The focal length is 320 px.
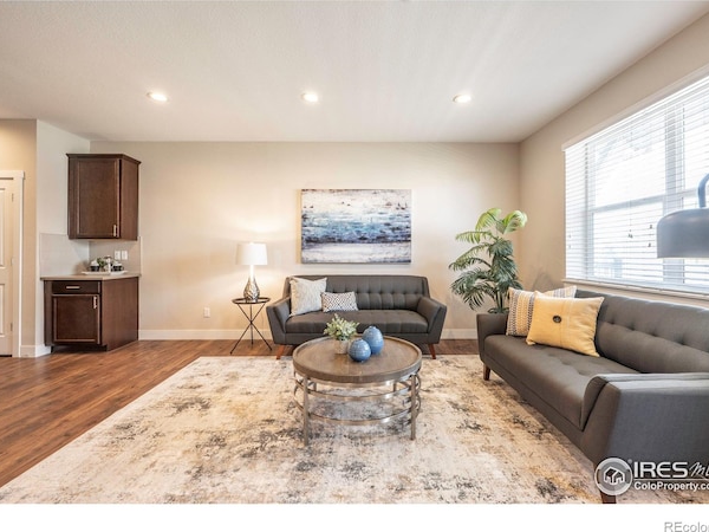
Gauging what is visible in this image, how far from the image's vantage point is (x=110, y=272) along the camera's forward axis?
410 centimetres

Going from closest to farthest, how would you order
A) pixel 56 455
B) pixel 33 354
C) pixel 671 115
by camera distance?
pixel 56 455
pixel 671 115
pixel 33 354

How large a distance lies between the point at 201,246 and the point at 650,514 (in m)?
4.68

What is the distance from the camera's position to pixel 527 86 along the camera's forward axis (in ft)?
9.33

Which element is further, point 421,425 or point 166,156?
point 166,156

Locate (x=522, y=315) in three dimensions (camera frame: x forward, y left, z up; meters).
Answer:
(2.59, -1.39, -0.40)

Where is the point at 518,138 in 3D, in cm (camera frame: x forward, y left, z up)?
(414, -215, 166)

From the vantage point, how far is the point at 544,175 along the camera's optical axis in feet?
12.3

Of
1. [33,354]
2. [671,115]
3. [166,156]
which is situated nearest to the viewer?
[671,115]

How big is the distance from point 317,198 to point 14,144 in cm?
338

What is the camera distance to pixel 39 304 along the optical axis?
12.2 ft

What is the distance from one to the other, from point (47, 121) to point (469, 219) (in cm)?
519

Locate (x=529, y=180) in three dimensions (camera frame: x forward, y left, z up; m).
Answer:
(4.04, -2.25, 1.09)

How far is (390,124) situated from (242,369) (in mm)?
3111

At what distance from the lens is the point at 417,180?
432cm

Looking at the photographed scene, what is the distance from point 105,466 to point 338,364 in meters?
1.33

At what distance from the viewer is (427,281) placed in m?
4.14

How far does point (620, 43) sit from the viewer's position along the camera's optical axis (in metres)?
2.24

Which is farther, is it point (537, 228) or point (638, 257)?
point (537, 228)

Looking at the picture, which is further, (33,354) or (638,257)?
(33,354)

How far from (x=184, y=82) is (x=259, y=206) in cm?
173

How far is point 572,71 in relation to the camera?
259 centimetres

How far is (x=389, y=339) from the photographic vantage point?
2.59 metres
